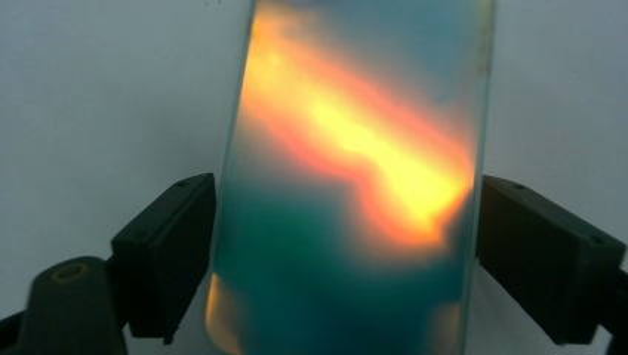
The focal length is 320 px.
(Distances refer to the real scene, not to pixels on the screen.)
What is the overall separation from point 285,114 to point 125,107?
2.88 inches

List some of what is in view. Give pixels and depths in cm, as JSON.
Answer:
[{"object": "phone", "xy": [348, 178], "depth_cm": 8.5}]

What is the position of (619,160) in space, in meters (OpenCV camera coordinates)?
(0.114, -0.006, 0.120)

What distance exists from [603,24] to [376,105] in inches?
4.34

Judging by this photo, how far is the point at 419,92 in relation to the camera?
0.281 feet

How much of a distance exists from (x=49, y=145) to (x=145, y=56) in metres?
0.049

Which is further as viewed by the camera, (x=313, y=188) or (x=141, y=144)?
(x=141, y=144)

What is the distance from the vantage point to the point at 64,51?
0.404ft

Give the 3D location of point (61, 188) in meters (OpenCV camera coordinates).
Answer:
(-0.094, 0.004, 0.119)

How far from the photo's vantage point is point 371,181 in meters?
0.084

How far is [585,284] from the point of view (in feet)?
0.207

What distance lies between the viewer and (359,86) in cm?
8.7

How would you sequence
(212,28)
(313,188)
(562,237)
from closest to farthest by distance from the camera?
(562,237)
(313,188)
(212,28)

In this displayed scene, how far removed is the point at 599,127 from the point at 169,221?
0.151 meters

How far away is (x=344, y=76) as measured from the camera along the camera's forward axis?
0.088 metres

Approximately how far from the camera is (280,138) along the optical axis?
3.45 inches

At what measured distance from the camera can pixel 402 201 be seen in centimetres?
8.4

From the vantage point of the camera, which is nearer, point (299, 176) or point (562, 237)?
point (562, 237)
